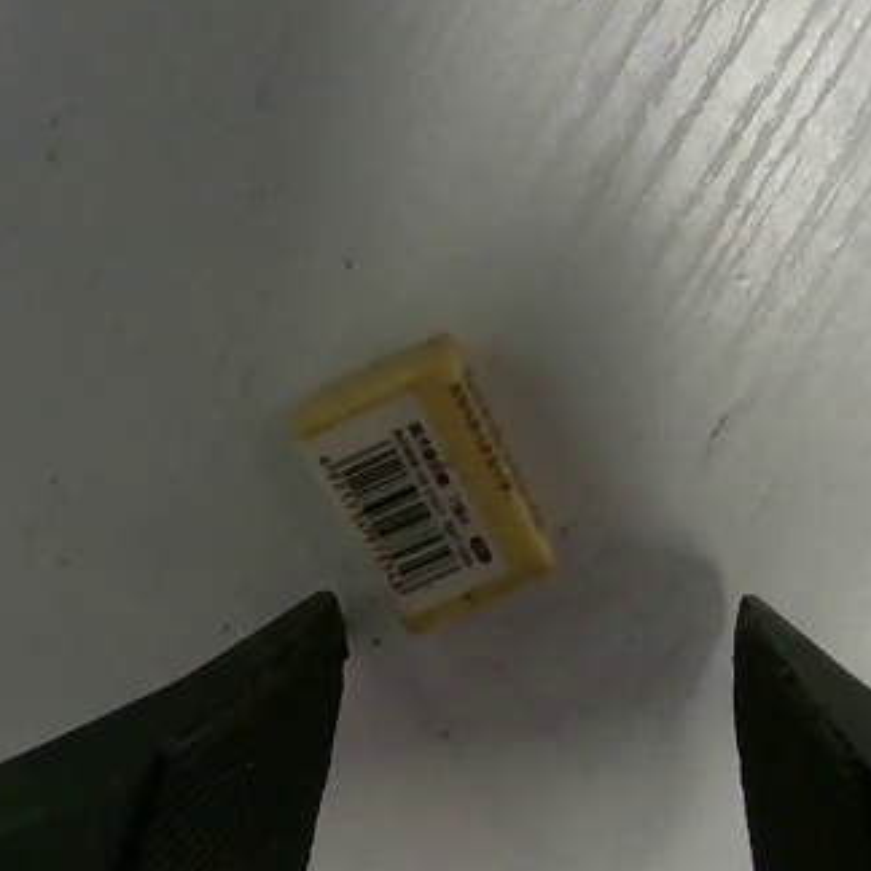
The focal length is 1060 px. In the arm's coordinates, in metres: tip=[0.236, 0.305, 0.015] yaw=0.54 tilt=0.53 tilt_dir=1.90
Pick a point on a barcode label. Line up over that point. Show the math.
Barcode label: pixel (396, 517)
Going straight down, the gripper lands at: (532, 606)
Gap right in the picture ≈ -0.017 m
Gap up in the picture ≈ 0.020 m
Picture right, in the arm's axes = (cos(yaw), sin(yaw)) = (cos(0.54), sin(0.54)) = (0.858, 0.514)
Picture up, in the arm's axes = (-sin(yaw), cos(yaw)) = (-0.514, 0.858)
Move = gap right × picture right + gap up × picture up = -0.017 × (0.858, 0.514) + 0.020 × (-0.514, 0.858) = (-0.025, 0.008) m
New position = tip + move = (0.236, 0.305) + (-0.025, 0.008) = (0.211, 0.313) m
Length of the move = √((-0.025)² + 0.008²) = 0.026 m
Lined up to begin with (within 0.02 m)? 0.026 ≥ 0.02, so no
